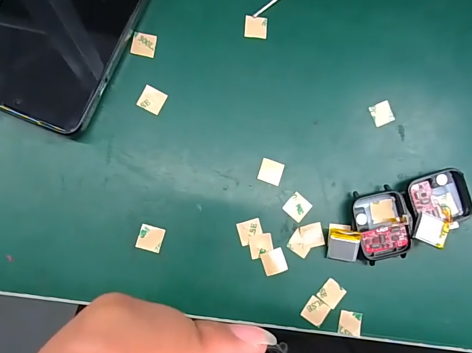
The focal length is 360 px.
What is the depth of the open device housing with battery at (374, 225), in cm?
24.2
